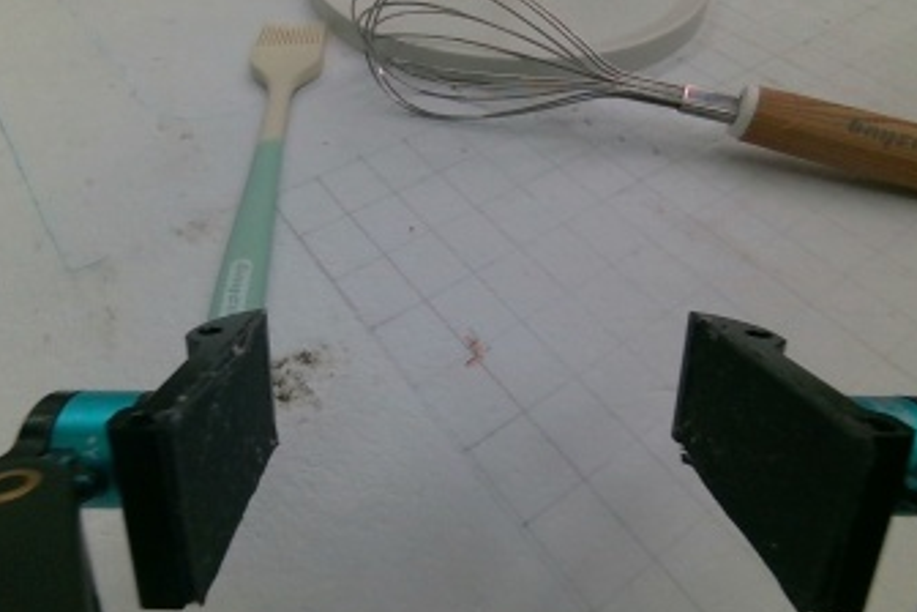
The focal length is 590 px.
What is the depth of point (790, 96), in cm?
21.0
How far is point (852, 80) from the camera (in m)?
0.26
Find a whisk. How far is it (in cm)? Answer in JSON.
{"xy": [478, 58], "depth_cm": 25.0}
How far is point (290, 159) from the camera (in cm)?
22.8
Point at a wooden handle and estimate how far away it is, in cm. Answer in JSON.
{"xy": [888, 148], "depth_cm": 20.4}
